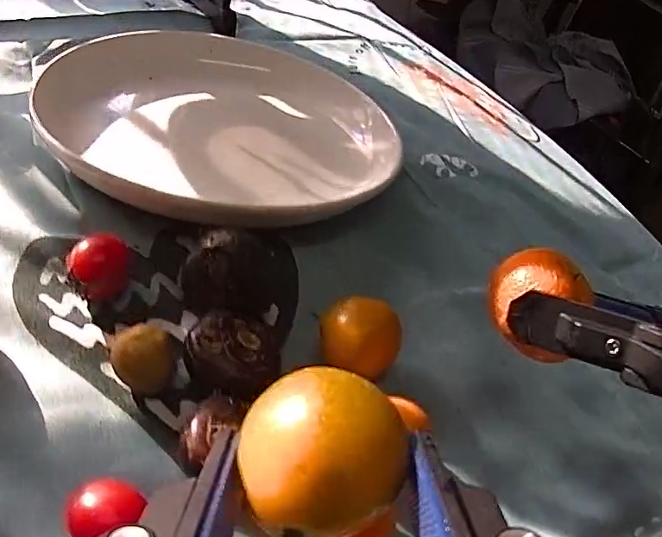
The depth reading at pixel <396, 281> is 30.4 centimetres.
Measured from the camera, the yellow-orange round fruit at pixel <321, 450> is 9.8 centimetres away.
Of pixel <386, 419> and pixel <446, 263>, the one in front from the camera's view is pixel <386, 419>.
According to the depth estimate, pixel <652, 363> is 13.4 centimetres from the camera.
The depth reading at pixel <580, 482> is 23.2 centimetres.
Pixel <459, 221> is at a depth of 37.3 centimetres.
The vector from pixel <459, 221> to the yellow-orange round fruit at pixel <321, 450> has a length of 29.9 centimetres.
